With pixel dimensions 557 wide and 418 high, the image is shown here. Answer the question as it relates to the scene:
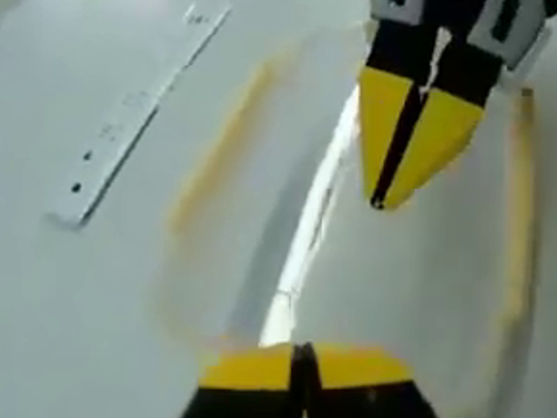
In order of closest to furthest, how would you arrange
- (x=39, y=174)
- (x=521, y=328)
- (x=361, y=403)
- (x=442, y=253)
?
(x=361, y=403) → (x=521, y=328) → (x=442, y=253) → (x=39, y=174)

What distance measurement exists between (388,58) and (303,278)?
0.14 m

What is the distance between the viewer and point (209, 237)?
26.6cm

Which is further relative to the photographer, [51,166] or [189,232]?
[51,166]

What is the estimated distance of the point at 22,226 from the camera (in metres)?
0.31

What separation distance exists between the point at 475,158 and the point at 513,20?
136mm

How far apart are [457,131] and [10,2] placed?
94.57 inches

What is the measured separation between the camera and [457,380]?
185 millimetres

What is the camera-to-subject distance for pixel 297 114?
1.001 feet

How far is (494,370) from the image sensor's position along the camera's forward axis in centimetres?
18.1

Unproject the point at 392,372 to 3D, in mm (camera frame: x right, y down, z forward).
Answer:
(26, 39, 88)

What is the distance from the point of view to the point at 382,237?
238 millimetres

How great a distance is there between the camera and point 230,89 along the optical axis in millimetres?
338

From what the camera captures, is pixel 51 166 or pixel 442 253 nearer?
pixel 442 253

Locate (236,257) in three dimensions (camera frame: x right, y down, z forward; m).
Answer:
(-0.027, 0.030, 0.253)

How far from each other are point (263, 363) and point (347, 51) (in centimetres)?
29.7

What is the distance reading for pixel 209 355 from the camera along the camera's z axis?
0.22 metres

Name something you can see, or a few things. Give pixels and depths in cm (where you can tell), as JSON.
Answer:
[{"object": "white power strip", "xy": [137, 110], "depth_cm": 34.9}, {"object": "clear storage box", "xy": [318, 216]}, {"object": "yellow latch", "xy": [216, 145]}]
